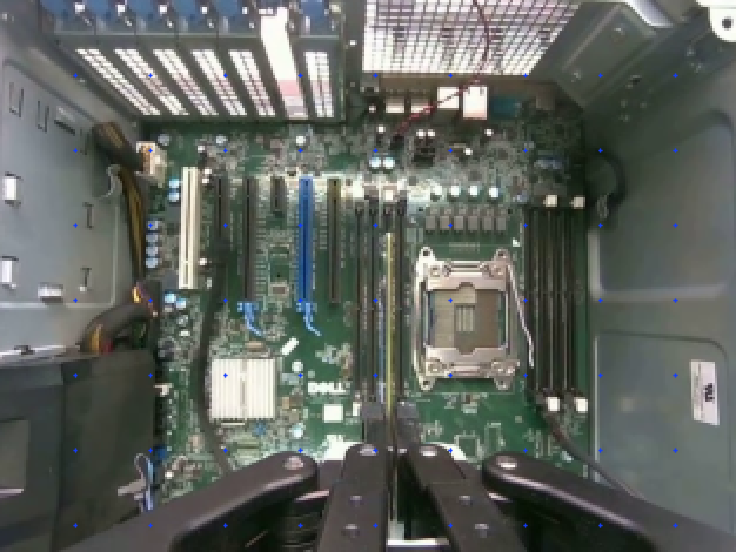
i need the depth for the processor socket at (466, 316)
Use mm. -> 327 millimeters
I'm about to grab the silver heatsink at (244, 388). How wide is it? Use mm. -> 45 millimeters
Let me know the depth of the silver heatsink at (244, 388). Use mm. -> 317 millimeters
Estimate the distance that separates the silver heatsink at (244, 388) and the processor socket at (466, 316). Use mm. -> 165 millimeters
